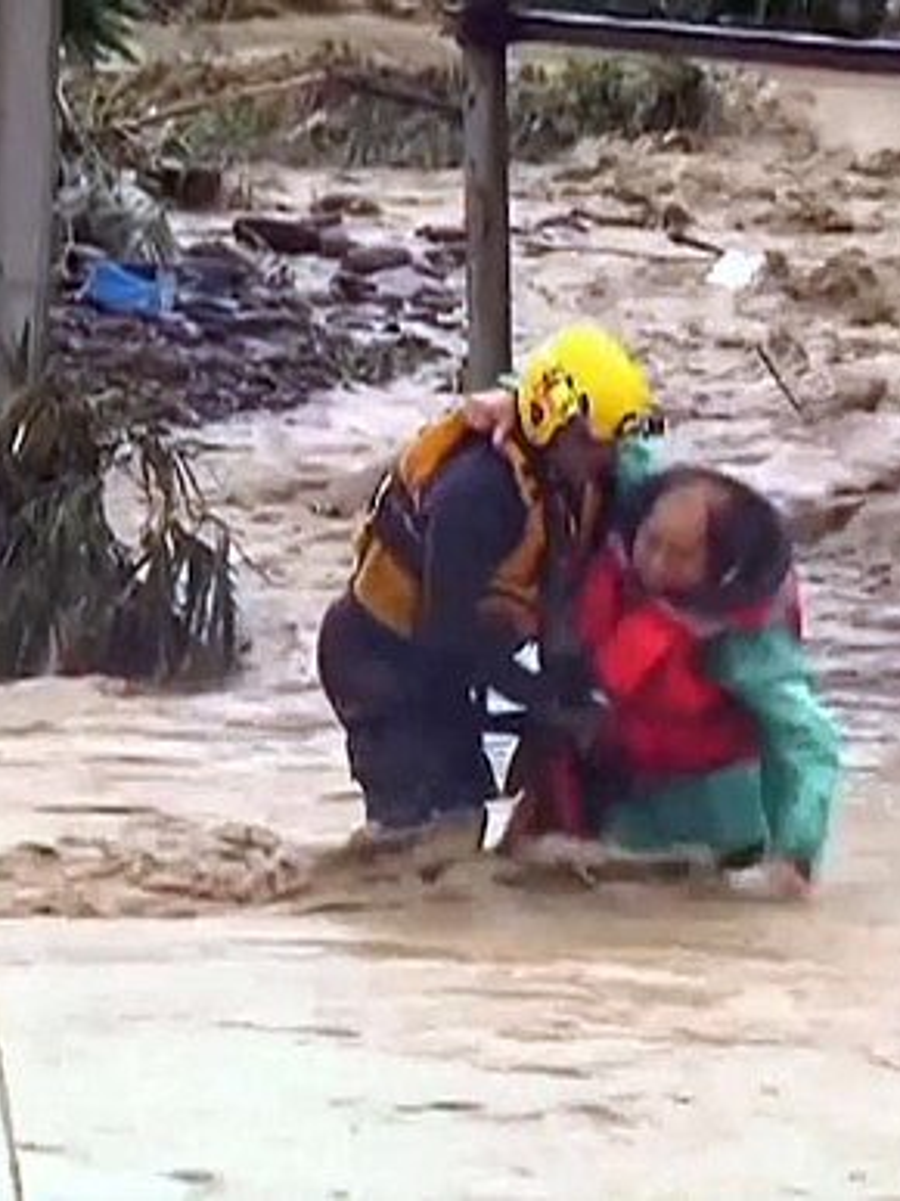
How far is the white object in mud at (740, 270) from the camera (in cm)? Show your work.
Endpoints: (709, 270), (763, 270)
Actual size ≈ 19.8 cm
Size in the image = 763 − 709 = 54 px
Focal length ≈ 7510 px
Distance = focal length × actual size ÷ size in the image = 7510 × 19.8 ÷ 54 = 2753.7 cm
